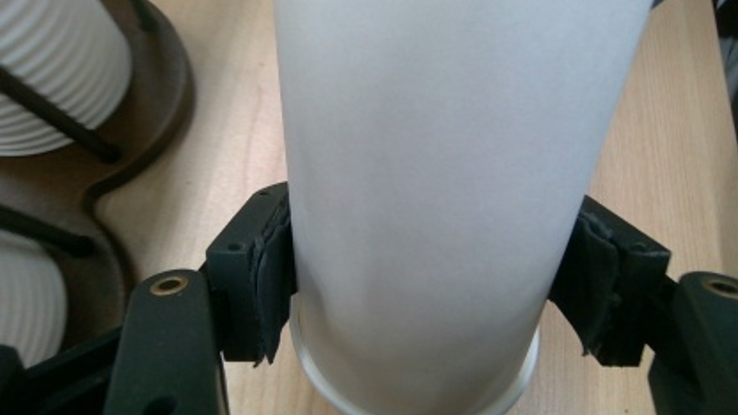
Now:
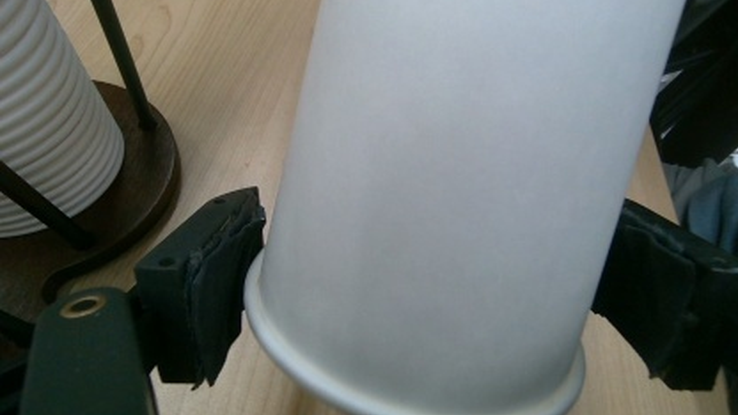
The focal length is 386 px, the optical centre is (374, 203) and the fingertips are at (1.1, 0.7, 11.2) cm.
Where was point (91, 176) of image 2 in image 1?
[102, 86]
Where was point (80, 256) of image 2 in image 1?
[110, 169]
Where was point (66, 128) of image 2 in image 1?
[70, 37]
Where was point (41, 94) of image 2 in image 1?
[40, 3]
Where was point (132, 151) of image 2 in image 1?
[138, 55]
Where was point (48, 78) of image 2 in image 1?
out of view
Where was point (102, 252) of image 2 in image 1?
[130, 165]
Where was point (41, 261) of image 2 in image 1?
[74, 176]
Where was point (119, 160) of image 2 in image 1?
[127, 68]
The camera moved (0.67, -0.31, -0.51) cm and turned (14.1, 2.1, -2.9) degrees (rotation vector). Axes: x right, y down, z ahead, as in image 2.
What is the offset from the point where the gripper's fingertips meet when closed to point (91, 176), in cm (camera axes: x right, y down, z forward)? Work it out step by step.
Same point in image 1: (102, 86)
Lens distortion: small
Without the rotation = (102, 86) rotated by (-14.1, -2.1, 2.9) degrees = (98, 169)
Disparity in x = 98 - 91 = 7 px, too small to triangulate
Estimated depth ≈ 15.6 cm
Right of the camera ≈ -11.6 cm
Down from the camera ≈ -1.1 cm
From the fingertips = (right, down, depth) - fingertips = (-11.6, -1.1, 15.6) - (1.1, 0.7, 11.2) = (-12.7, -1.8, 4.4) cm
If I closed now, would that point be between the fingertips? no
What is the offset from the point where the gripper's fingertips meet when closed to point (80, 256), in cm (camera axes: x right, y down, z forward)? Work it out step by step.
Same point in image 1: (110, 169)
Lens distortion: small
Without the rotation = (110, 169) rotated by (-14.1, -2.1, 2.9) degrees = (87, 251)
Disparity in x = 87 - 80 = 7 px, too small to triangulate
Estimated depth ≈ 15.3 cm
Right of the camera = (x - centre x) · depth / focal length = (80 - 374) · 15.3 / 386 = -11.7 cm
Down from the camera = (y - centre y) · depth / focal length = (256 - 203) · 15.3 / 386 = 2.1 cm
From the fingertips = (right, down, depth) - fingertips = (-11.7, 2.1, 15.3) - (1.1, 0.7, 11.2) = (-12.8, 1.4, 4.1) cm
If I closed now, would that point be between the fingertips? no
